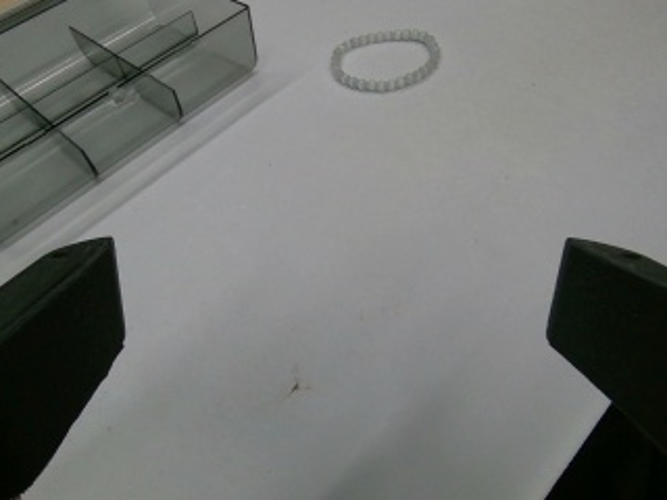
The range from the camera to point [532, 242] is 20.3 centimetres.
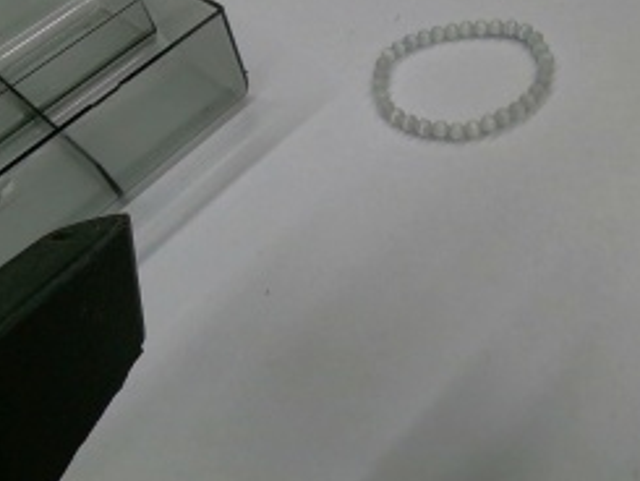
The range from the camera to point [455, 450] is 14.3 centimetres.
